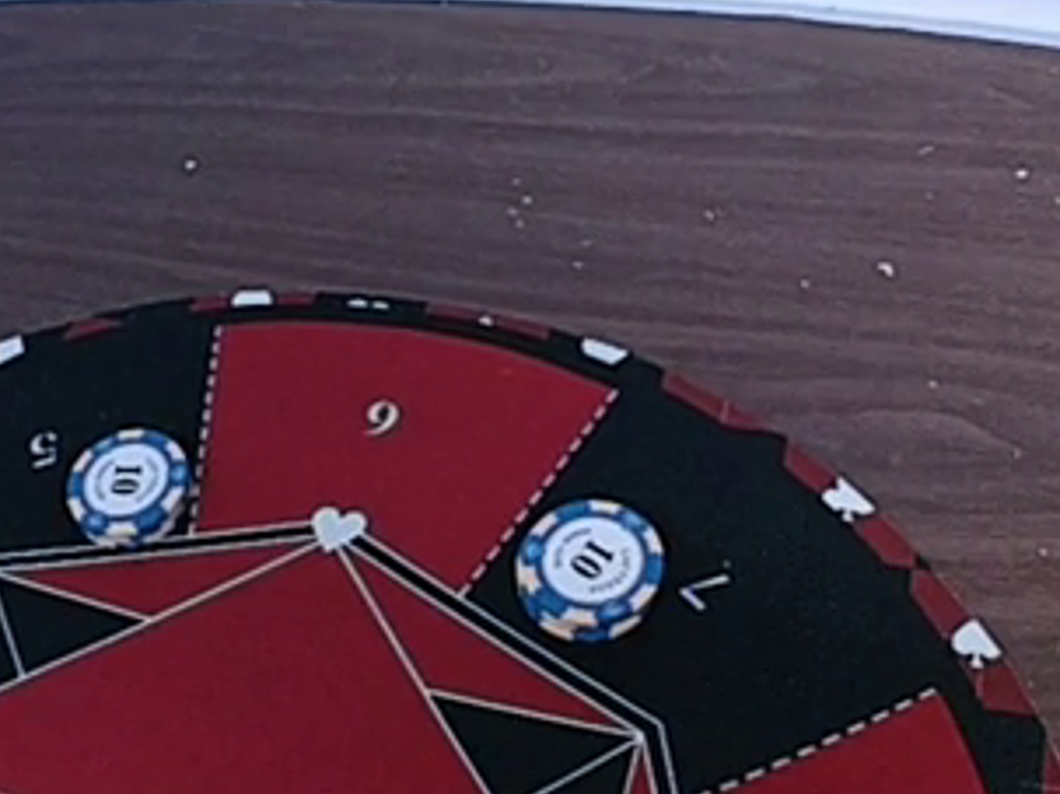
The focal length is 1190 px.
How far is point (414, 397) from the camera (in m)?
0.386
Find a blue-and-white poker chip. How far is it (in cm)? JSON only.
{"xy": [592, 561], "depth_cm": 32.5}
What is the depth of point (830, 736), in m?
0.289
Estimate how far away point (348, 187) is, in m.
0.467
